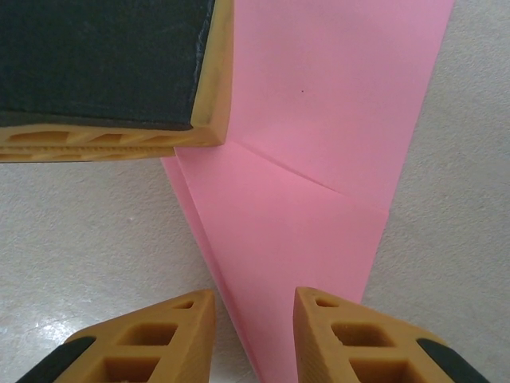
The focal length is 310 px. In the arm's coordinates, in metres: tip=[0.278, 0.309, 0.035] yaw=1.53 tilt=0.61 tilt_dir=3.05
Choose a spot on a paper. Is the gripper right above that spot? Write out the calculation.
Paper: pixel (285, 203)
Spot straight below the gripper: (253, 290)
Gap right in the picture: about 0.012 m
Gap up in the picture: about 0.033 m
Picture right, in the arm's axes = (cos(yaw), sin(yaw)) = (cos(1.53), sin(1.53)) = (0.041, 0.999)
Picture up, in the arm's axes = (-sin(yaw), cos(yaw)) = (-0.999, 0.041)
Move = gap right * picture right + gap up * picture up = 0.012 * (0.041, 0.999) + 0.033 * (-0.999, 0.041) = (-0.032, 0.013) m
Goal = tip + move = (0.278, 0.309) + (-0.032, 0.013) = (0.246, 0.322) m
Length of the move = sqrt((-0.032)^2 + 0.013^2) = 0.035 m
Lined up (within 0.02 m)? 0.035 >= 0.02, so no
